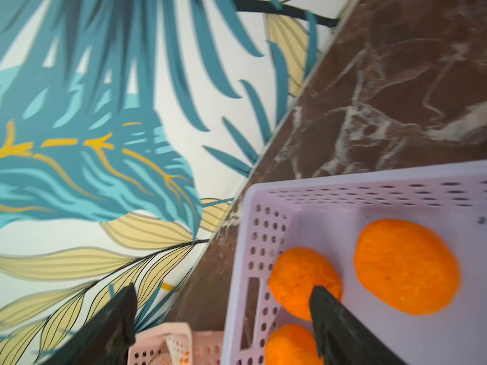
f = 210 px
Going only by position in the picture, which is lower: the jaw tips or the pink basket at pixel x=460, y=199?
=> the jaw tips
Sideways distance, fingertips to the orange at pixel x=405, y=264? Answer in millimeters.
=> 129 millimeters right
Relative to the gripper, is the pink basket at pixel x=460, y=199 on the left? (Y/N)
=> N
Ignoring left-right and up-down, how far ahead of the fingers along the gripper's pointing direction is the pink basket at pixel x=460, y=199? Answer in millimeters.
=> 55 millimeters
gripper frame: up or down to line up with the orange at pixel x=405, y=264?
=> down
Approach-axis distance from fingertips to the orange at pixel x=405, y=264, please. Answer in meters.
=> 0.042 meters
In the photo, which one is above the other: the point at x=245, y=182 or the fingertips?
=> the point at x=245, y=182
